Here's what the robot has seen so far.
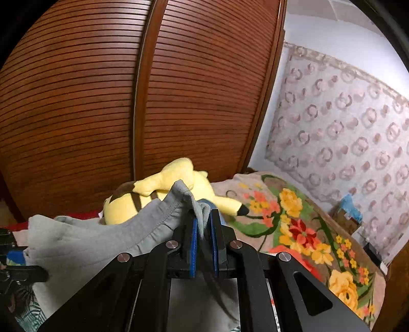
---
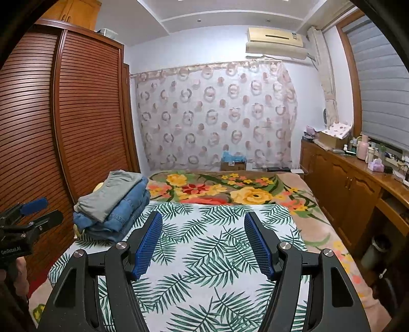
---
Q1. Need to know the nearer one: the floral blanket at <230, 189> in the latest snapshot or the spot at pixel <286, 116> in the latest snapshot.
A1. the floral blanket at <230, 189> in the latest snapshot

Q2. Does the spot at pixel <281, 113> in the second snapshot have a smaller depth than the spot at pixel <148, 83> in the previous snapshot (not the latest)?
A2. no

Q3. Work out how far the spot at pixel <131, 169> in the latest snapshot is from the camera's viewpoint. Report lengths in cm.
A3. around 140.6 centimeters

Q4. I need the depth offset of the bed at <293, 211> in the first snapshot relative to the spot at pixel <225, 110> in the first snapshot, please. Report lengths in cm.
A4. around -22.5 centimeters

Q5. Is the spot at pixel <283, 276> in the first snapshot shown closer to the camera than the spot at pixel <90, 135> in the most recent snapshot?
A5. yes

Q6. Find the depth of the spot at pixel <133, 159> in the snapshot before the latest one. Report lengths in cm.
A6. around 74.4 centimeters

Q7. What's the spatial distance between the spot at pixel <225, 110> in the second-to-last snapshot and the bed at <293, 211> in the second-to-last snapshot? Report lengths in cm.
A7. around 68.0 centimeters

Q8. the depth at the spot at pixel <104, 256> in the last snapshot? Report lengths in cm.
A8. around 6.7 centimeters

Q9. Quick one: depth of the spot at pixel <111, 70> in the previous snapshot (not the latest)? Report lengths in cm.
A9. around 45.9 centimeters

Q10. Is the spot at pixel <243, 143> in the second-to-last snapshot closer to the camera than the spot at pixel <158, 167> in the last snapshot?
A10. yes

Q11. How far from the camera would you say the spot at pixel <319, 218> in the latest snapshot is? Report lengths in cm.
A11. around 71.3 centimeters

